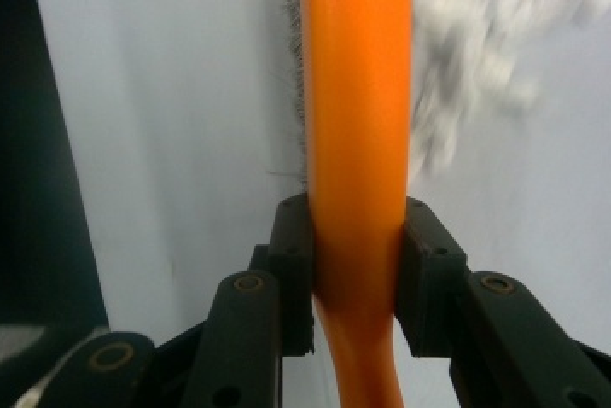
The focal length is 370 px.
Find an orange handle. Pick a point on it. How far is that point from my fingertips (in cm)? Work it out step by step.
Where the fingertips would meet: at (346, 226), depth ≈ 11.2 cm
Orange handle: at (355, 29), depth ≈ 7.5 cm
Forward = object depth - fingertip depth = 7.5 - 11.2 = -3.7 cm
Right of the fingertips ≈ -0.1 cm
Down from the fingertips ≈ -4.2 cm
Distance = sqrt(forward^2 + right^2 + down^2) = sqrt((-3.7)^2 + (-0.1)^2 + (-4.2)^2) = 5.6 cm
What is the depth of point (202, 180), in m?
0.182
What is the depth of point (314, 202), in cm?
8.9
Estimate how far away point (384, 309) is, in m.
0.091
